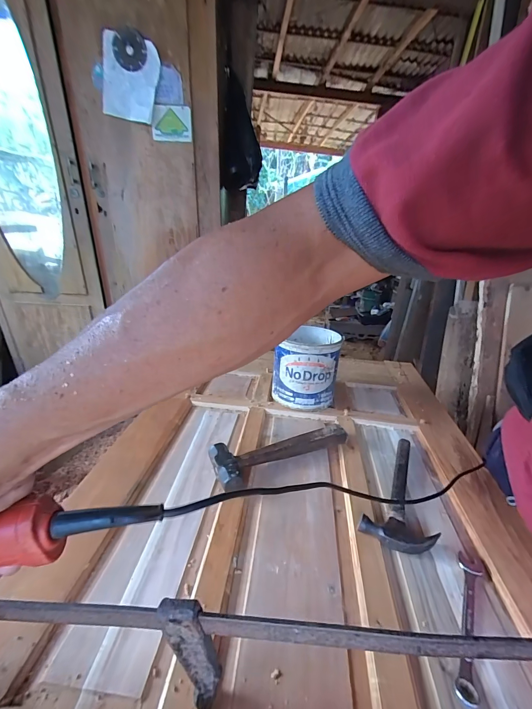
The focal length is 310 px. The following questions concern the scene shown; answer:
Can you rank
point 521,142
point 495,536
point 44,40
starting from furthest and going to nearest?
point 44,40
point 495,536
point 521,142

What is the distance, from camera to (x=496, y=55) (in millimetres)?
130

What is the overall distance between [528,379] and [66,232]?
4.938ft

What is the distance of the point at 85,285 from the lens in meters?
1.327

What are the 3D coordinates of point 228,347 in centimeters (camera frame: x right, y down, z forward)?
(-2.2, -0.4, 18.3)

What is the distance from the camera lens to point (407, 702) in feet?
1.093

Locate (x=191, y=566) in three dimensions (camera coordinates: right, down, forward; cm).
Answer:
(-11.0, 31.2, 45.8)

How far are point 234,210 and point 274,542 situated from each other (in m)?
1.412

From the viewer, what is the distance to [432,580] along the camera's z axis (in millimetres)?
454

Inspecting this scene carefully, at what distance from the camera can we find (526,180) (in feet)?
0.416

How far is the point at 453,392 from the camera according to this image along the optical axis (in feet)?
4.486

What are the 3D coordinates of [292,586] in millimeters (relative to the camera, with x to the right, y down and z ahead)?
(36, 324, 432)

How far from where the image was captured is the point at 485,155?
0.126 m

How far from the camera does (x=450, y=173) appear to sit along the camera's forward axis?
13.1 cm

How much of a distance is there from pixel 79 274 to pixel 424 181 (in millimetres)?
1469

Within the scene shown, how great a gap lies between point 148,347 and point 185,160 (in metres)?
1.251

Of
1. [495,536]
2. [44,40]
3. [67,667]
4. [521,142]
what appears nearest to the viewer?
[521,142]

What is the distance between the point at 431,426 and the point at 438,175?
2.620 ft

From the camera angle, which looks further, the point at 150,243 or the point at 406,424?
the point at 150,243

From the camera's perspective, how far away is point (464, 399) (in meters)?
1.358

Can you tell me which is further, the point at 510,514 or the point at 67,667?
the point at 510,514

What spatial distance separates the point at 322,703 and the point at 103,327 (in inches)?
17.28

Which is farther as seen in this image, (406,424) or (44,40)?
(44,40)
